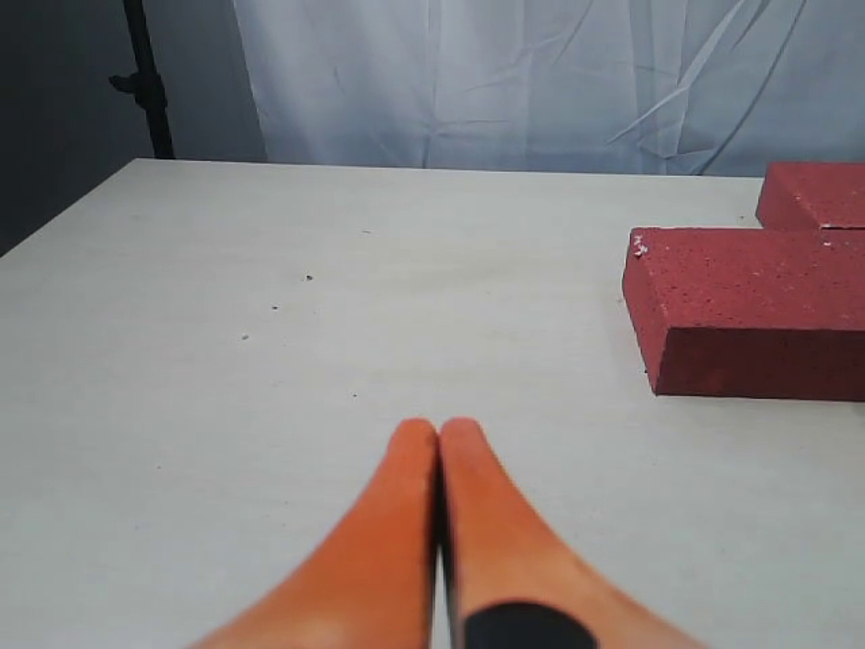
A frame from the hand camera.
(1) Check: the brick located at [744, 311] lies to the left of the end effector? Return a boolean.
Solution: False
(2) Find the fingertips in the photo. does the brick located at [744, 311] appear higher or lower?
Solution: Higher
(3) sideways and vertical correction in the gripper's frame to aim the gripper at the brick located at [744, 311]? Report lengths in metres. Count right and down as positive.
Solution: 0.172, 0.067
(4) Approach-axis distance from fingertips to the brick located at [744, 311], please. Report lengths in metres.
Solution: 0.244
